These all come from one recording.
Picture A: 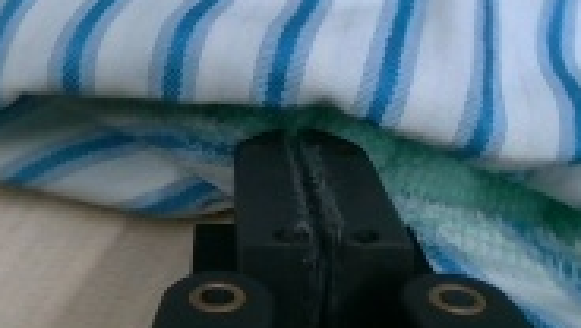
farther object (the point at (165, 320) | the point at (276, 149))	the point at (276, 149)
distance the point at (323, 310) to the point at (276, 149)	2.4 cm
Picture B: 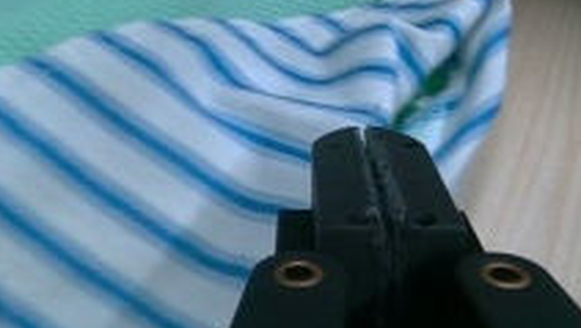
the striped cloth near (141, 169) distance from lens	11.5 cm
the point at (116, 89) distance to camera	12.1 cm
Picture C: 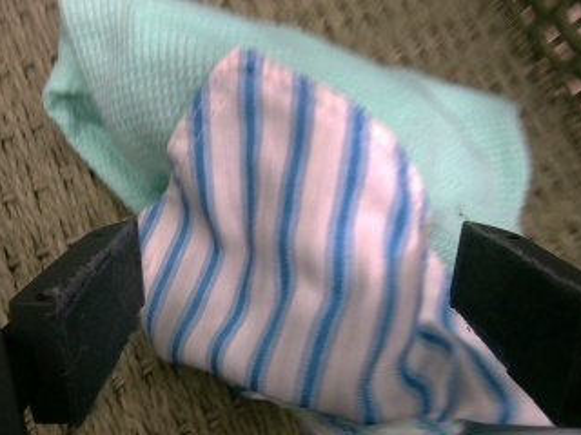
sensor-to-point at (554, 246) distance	15.8 cm
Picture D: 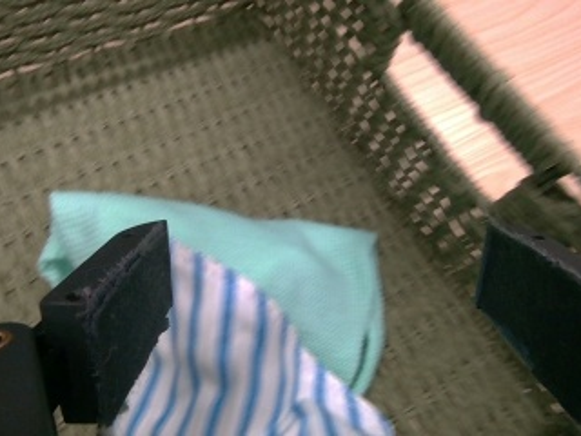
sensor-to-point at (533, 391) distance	20.2 cm
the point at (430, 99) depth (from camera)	28.5 cm
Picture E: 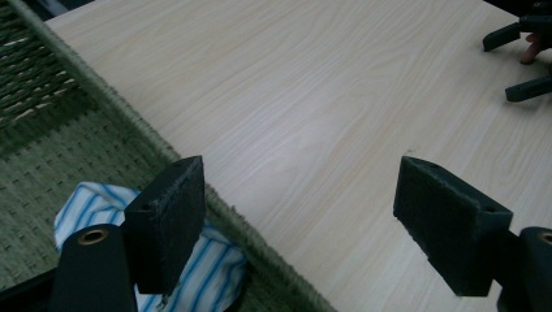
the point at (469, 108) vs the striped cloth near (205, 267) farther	the point at (469, 108)
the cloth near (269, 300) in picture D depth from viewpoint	15.4 cm
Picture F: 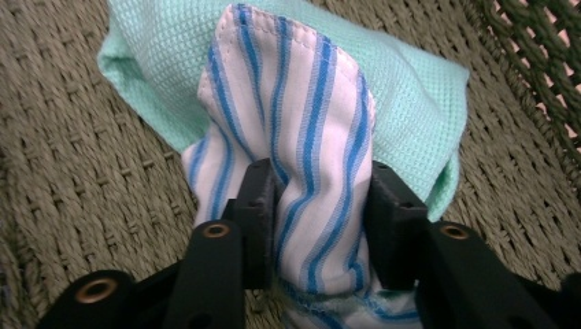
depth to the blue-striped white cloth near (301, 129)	8.2 cm
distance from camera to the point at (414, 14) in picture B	16.5 cm
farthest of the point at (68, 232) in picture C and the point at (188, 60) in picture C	the point at (68, 232) in picture C
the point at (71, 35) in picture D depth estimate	25.2 cm
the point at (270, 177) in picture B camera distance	12.6 cm
